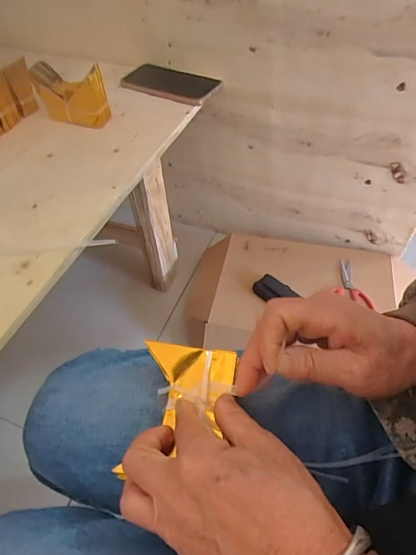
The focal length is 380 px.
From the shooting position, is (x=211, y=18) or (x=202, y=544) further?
(x=211, y=18)

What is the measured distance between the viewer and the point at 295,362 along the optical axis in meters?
0.240

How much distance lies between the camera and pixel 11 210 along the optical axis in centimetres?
45.6

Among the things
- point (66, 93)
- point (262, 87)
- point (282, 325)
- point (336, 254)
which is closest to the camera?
point (282, 325)

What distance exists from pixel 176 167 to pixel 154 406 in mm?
659

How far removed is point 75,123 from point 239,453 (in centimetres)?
53.5

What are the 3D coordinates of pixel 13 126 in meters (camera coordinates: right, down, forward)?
(-0.295, -0.229, 0.576)

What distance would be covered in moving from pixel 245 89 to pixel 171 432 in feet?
1.910

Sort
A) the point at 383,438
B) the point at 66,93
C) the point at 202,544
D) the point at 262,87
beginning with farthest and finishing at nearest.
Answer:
the point at 262,87 > the point at 66,93 > the point at 383,438 > the point at 202,544

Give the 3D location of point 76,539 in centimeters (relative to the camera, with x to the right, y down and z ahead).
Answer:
(-8.9, 17.9, 25.8)

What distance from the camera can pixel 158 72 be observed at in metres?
0.667

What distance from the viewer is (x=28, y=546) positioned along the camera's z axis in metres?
0.252

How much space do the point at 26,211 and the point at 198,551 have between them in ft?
1.309

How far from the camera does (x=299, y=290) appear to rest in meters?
0.766

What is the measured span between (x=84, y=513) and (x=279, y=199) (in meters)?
0.695

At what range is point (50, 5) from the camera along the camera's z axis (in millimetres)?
668

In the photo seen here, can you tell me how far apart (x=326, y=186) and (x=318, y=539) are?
26.55 inches

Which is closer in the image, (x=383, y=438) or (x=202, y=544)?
(x=202, y=544)

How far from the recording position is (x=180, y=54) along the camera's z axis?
643 millimetres

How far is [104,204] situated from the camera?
0.457m

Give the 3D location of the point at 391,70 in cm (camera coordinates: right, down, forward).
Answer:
(26.2, -29.6, 54.2)

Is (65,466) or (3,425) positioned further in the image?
(3,425)

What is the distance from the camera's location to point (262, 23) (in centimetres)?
55.7
